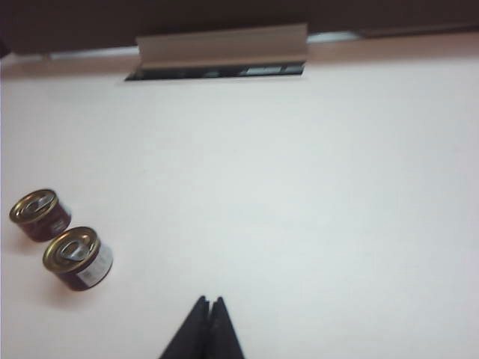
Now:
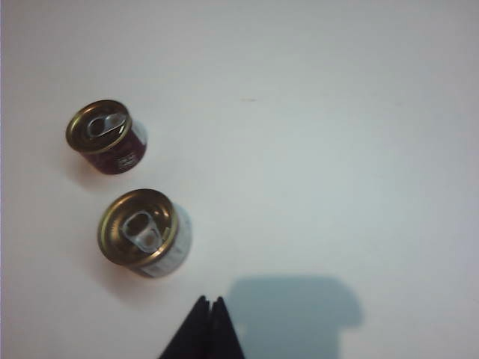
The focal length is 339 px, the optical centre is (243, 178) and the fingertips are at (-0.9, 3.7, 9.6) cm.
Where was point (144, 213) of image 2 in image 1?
[76, 241]
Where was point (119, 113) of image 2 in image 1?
[48, 195]
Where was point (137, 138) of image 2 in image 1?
[63, 210]
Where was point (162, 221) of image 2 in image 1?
[88, 242]
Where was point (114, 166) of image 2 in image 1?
[48, 231]
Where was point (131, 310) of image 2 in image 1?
[71, 314]
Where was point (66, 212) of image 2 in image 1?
[12, 273]
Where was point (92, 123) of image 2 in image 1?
[29, 205]
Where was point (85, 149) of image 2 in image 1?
[25, 220]
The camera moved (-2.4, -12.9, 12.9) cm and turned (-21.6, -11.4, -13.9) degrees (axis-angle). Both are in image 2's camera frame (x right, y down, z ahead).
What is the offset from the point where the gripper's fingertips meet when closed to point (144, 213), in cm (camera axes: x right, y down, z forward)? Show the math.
Match in image 1: (76, 241)
Lens distortion: small
Corrected for the turn = (76, 241) rotated by (21.6, 11.4, 13.9) degrees = (156, 80)
Disparity in y = 80 - 213 = -133 px
Pixels from centre = 80 - 178 = -98 px
Depth = (focal length * move down - pixels from centre * move ahead) / disparity = (339 * (-12.9) - (-98) * 12.9) / (-133) = (-4373.1 - (-1264.2)) / (-133) = -3108.9 / (-133) = 23.4 cm
Right of the camera = (x - centre x) * depth / focal length = (144 - 243) * 23.4 / 339 = -6.8 cm
Down from the camera = (y - centre y) * depth / focal length = (213 - 178) * 23.4 / 339 = 2.4 cm
From the fingertips = (right, down, depth) - fingertips = (-6.8, 2.4, 23.4) - (-0.9, 3.7, 9.6) = (-5.9, -1.3, 13.8) cm
Would closing now pinch that exact spot? no
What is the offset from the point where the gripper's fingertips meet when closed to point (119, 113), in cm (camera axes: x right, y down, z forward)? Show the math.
Match in image 1: (48, 195)
Lens distortion: small
Corrected for the turn = (48, 195) rotated by (21.6, 11.4, 13.9) degrees = (136, 28)
Disparity in y = 28 - 113 = -85 px
Pixels from centre = 28 - 178 = -150 px
Depth = (focal length * move down - pixels from centre * move ahead) / disparity = (339 * (-12.9) - (-150) * 12.9) / (-85) = (-4373.1 - (-1935)) / (-85) = -2438.1 / (-85) = 28.7 cm
Right of the camera = (x - centre x) * depth / focal length = (119 - 243) * 28.7 / 339 = -10.5 cm
Down from the camera = (y - centre y) * depth / focal length = (113 - 178) * 28.7 / 339 = -5.5 cm
From the fingertips = (right, down, depth) - fingertips = (-10.5, -5.5, 28.7) - (-0.9, 3.7, 9.6) = (-9.6, -9.2, 19.1) cm
Would closing now pinch that exact spot? no
